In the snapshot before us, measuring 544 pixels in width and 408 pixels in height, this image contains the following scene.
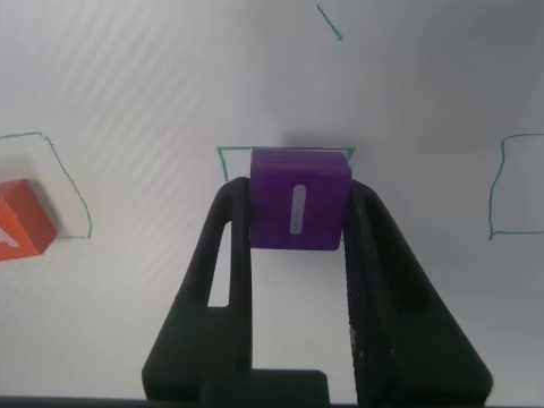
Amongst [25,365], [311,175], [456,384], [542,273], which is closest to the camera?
[456,384]

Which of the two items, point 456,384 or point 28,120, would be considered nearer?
point 456,384

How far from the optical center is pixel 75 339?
0.654 ft

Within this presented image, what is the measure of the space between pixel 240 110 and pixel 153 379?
3.89 inches

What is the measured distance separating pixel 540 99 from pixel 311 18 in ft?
0.297

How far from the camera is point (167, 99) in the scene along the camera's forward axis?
0.135 metres

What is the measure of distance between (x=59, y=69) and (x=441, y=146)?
0.477ft

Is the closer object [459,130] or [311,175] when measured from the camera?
[311,175]

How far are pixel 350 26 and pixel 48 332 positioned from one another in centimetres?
21.0

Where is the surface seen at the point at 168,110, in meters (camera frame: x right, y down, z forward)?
(-0.039, -0.035, 0.137)

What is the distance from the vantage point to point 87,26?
0.400 ft

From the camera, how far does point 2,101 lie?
0.134 meters

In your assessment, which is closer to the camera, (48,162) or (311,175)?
(311,175)

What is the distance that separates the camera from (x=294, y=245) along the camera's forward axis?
0.408ft

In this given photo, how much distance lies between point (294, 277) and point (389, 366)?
0.363 feet

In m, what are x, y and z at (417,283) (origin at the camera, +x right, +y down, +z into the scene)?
(0.033, 0.018, 0.084)

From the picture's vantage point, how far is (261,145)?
0.474ft

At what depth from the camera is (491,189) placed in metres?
0.156

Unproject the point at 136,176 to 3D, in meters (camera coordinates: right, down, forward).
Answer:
(-0.056, -0.011, 0.150)

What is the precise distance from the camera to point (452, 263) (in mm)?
176

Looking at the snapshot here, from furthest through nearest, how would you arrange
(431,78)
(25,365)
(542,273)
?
(25,365) → (542,273) → (431,78)

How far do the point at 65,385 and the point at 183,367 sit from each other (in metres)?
0.206

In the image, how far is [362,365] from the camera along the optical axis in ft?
0.281
